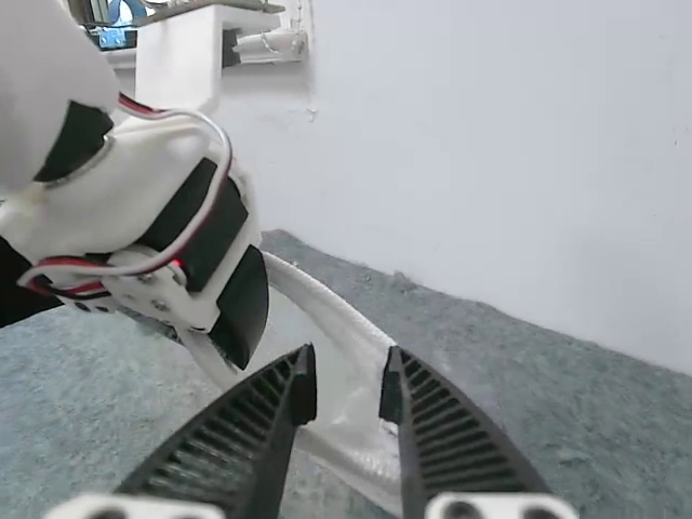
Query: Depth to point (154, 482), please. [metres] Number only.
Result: 0.077
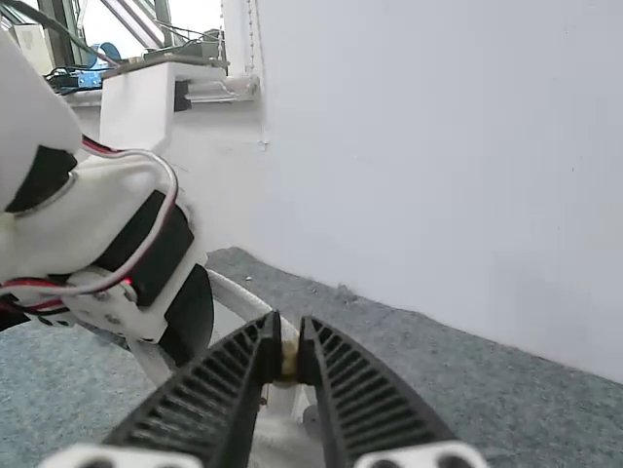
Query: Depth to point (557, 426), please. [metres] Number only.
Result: 0.311
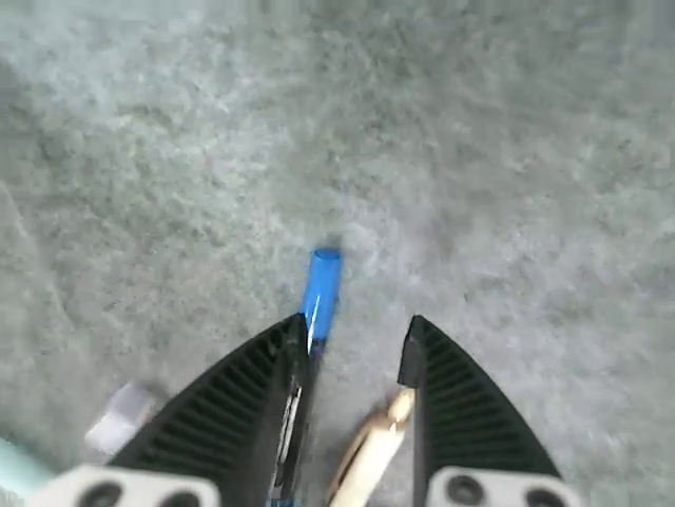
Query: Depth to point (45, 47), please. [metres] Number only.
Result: 0.120
